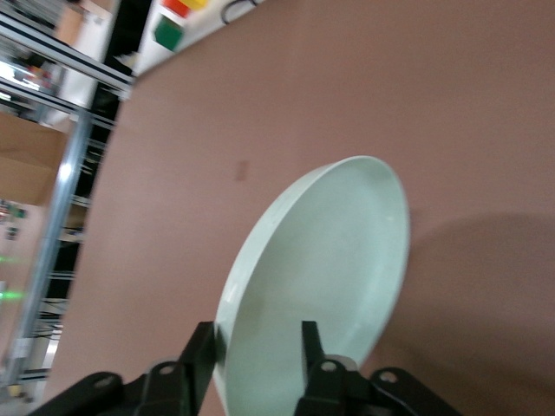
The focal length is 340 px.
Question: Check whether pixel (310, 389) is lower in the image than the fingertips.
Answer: Yes.

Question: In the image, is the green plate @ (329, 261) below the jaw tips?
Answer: No.

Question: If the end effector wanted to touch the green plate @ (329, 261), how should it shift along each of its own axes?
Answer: Move the gripper 4.3 cm to the right, 2.5 cm up and 5.8 cm forward.

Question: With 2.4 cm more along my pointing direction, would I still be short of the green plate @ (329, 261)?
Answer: Yes

